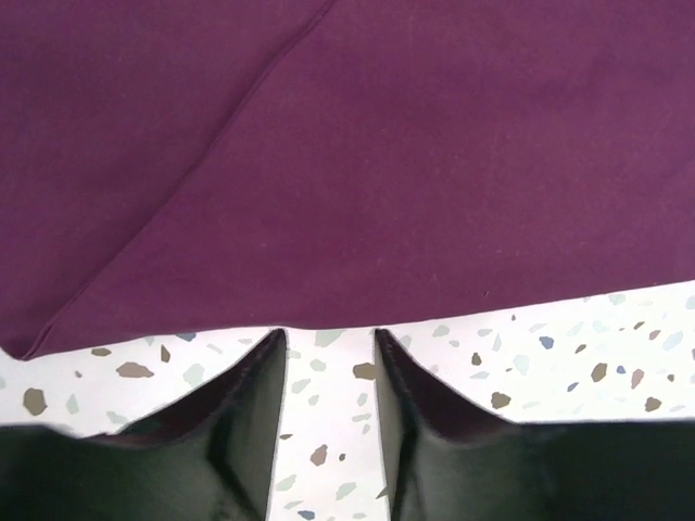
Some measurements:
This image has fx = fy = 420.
Operator: What is the true 3D distance from the spot at (87, 128) to the spot at (307, 45), in millimetres? A rough figure will do.
Robot: ~115 mm
Operator: What is the direct line distance between the spot at (188, 53) and the spot at (19, 62), in millimetres? A rough figure will do.
Robot: ~74 mm
Operator: Tell me how far into the scene the spot at (19, 62) sits, measured from the camera. I need it in millimetres. A rough figure will do.
Robot: ~190 mm
Operator: what depth is the spot at (188, 53) at
I need it in millimetres. A rough figure will do.
Robot: ~201 mm
Operator: What distance separates the spot at (443, 23) from the camera, in millimetres? A rough figure will do.
Robot: ~205 mm
Operator: Estimate, in the real 3D scene, the distance from the spot at (443, 23) to the spot at (588, 392). I need it in millimetres. A rough figure will do.
Robot: ~302 mm
Operator: Is the spot at (307, 45) less than 160 mm from the camera? Yes or no?
Robot: no
